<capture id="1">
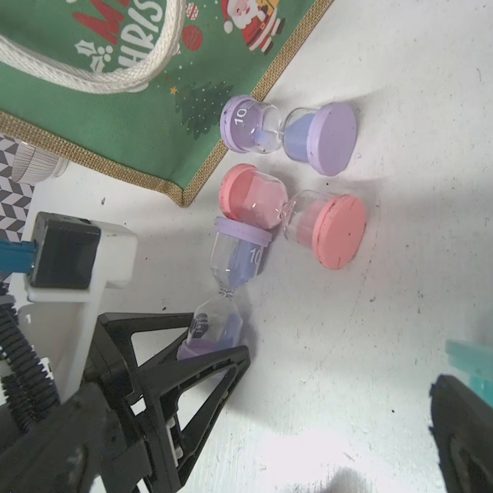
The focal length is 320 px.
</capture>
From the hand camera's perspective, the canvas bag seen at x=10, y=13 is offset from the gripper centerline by 10.1 cm up.
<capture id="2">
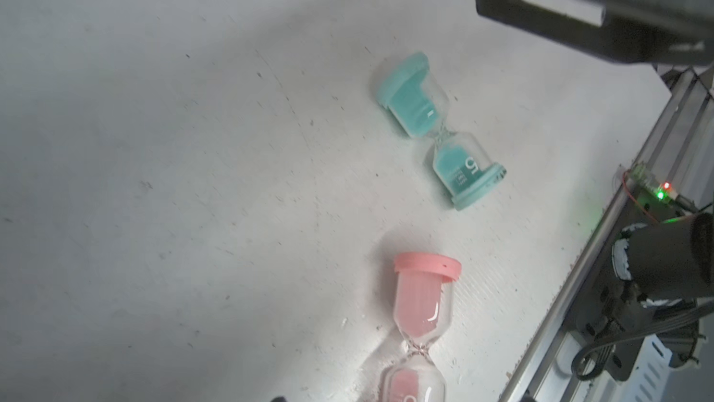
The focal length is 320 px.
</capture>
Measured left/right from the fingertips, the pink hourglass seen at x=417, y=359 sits 2.4 cm right.
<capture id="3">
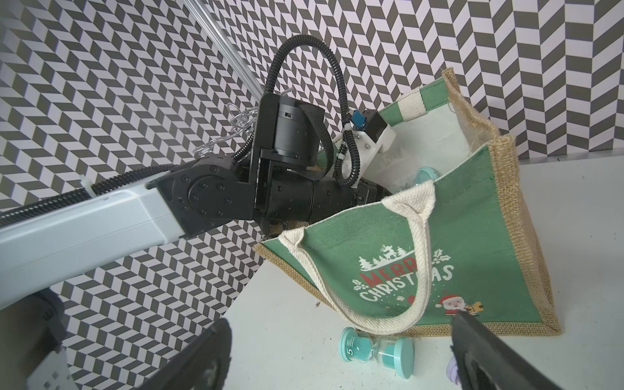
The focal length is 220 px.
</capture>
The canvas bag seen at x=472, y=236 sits 15.5 cm from the gripper's fingertips.
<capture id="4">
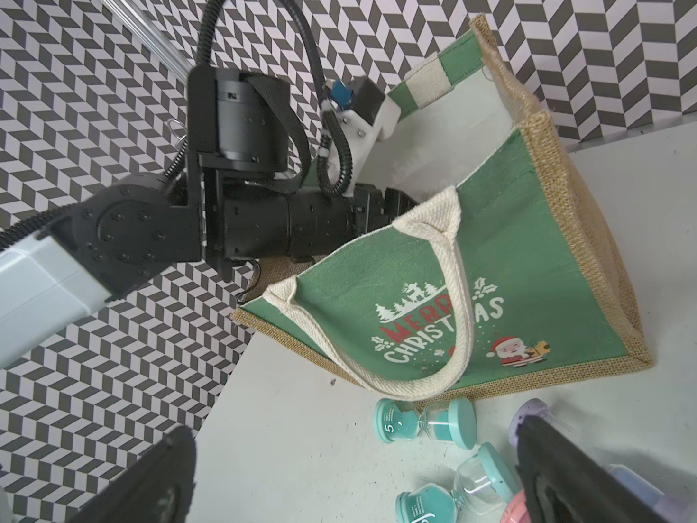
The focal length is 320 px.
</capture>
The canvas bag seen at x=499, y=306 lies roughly 19.4 cm from the fingertips.
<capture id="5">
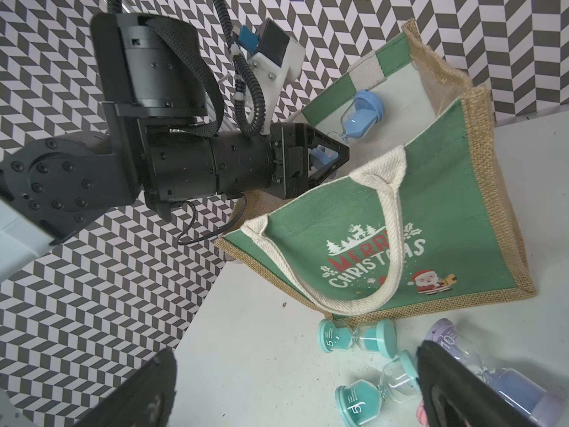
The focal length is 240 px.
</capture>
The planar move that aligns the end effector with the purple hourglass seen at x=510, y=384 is 19.9 cm right and 12.5 cm down.
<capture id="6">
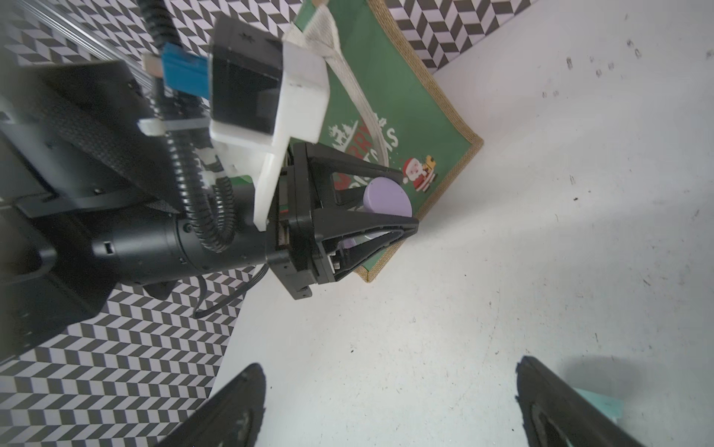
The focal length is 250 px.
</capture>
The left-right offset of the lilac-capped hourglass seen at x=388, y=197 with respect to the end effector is 0.8 cm right.
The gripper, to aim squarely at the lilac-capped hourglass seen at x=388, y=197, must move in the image up.
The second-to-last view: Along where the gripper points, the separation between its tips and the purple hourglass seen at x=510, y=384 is 6.8 cm.
